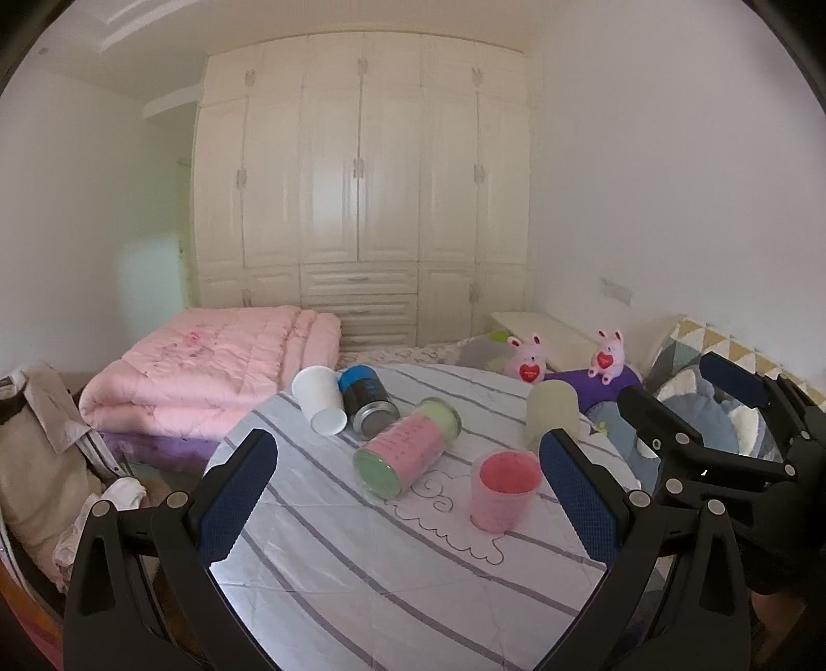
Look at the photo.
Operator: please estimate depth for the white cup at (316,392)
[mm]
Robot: 418 mm.
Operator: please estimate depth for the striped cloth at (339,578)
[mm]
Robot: 213 mm.
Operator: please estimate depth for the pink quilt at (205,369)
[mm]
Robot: 888 mm.
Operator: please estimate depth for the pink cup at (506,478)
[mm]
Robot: 287 mm.
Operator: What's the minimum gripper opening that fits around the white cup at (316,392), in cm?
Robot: 5.9 cm.
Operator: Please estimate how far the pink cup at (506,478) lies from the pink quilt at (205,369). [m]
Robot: 0.967 m.
